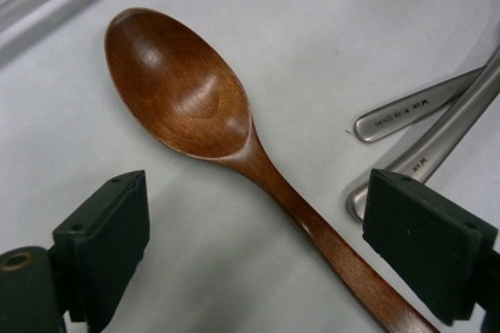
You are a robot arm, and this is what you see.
Prompt: How far should the jaws open to grab the thin handle at (381,121)? Roughly is fine.
Response: 1 cm.

